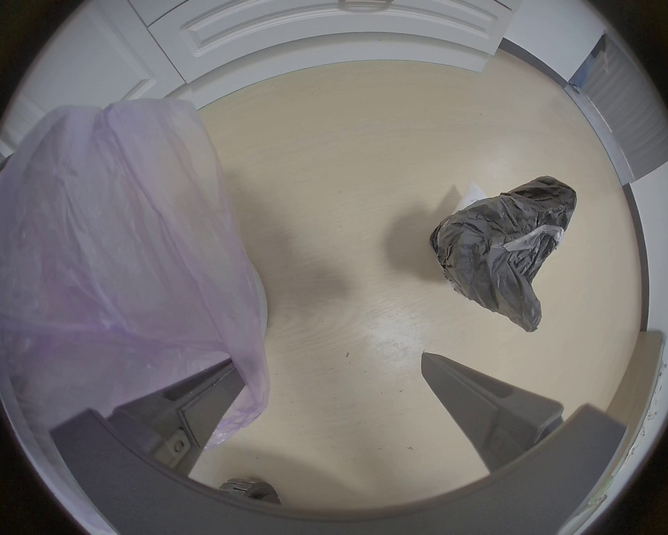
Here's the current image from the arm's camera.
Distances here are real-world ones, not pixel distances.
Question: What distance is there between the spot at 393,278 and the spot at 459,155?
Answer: 244 mm.

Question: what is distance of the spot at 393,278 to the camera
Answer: 216 mm.

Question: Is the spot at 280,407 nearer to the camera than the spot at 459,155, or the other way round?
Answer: The spot at 280,407.

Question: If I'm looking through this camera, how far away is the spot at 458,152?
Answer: 234 mm.

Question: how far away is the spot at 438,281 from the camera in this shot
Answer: 212 mm.

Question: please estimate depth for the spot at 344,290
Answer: 218 mm.

